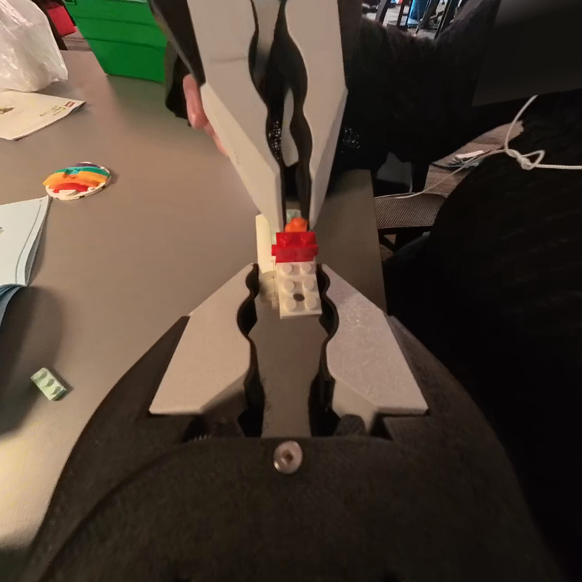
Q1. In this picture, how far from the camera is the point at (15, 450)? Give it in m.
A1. 0.136 m

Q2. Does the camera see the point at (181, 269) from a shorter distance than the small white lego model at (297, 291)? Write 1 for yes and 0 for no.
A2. 0

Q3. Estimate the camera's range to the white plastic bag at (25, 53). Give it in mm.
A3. 370 mm

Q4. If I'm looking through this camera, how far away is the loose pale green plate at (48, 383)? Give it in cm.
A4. 15.2 cm

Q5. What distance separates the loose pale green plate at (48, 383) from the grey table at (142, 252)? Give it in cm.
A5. 11.7 cm

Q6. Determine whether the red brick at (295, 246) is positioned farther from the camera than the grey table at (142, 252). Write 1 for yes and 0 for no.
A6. 0

